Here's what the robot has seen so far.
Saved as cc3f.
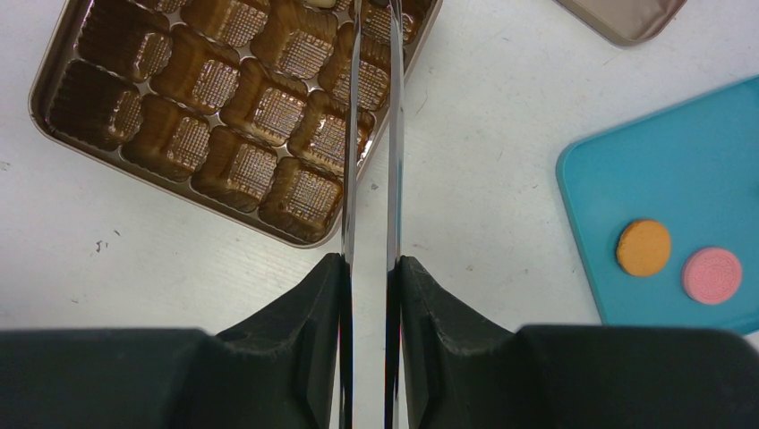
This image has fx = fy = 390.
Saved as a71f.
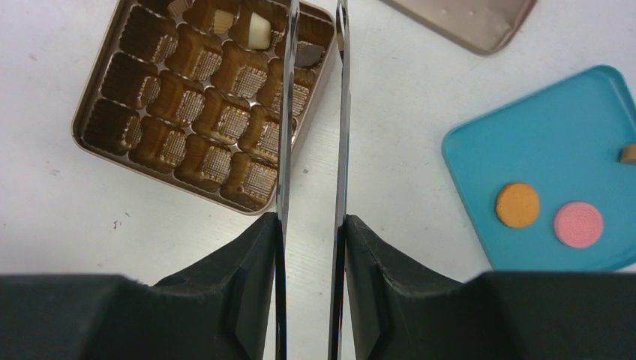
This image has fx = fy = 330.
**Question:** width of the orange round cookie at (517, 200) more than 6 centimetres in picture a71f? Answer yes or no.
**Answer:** no

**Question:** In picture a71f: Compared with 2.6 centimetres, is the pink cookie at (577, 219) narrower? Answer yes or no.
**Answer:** no

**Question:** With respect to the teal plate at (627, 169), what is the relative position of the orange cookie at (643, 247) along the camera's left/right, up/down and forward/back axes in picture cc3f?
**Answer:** 1.1 centimetres to the right, then 5.8 centimetres down, then 0.3 centimetres back

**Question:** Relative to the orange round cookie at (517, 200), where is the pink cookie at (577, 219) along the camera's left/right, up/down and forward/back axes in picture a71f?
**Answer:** 5.9 centimetres to the right, then 1.8 centimetres down, then 0.1 centimetres forward

